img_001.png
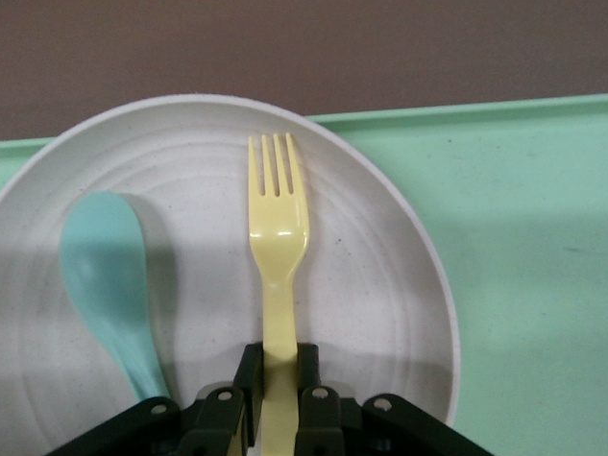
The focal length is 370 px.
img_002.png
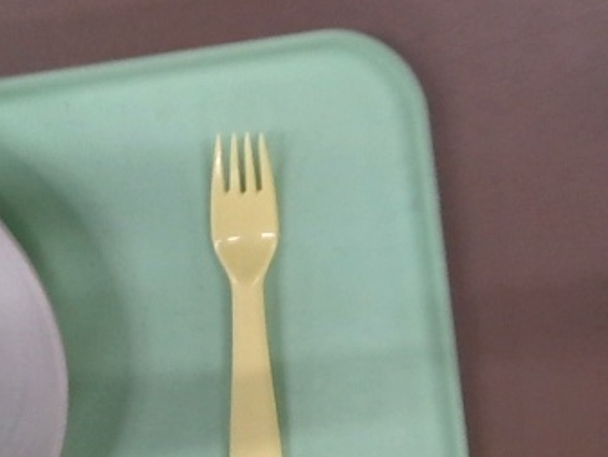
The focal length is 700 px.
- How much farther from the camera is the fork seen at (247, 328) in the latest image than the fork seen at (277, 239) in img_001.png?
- 12.7 centimeters
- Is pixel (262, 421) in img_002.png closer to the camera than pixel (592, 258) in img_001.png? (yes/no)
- no
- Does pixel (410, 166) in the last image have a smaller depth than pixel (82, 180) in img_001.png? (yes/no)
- no
